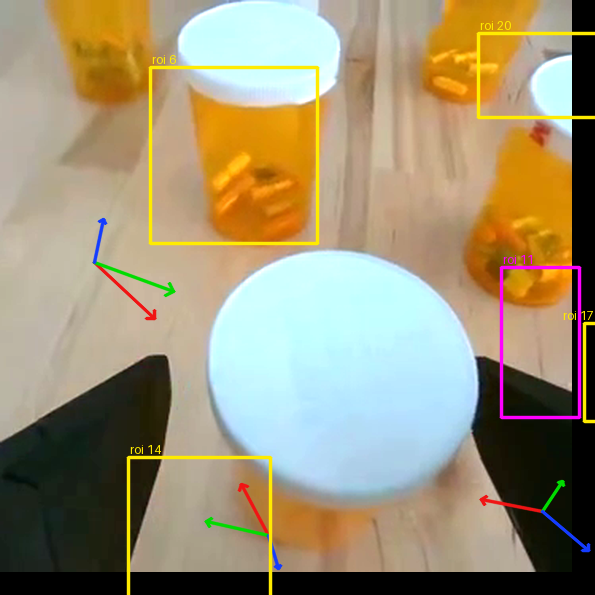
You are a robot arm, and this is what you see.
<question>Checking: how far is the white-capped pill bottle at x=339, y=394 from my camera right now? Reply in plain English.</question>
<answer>As far as I can tell, the white-capped pill bottle at x=339, y=394 is 81 millimetres from the camera.</answer>
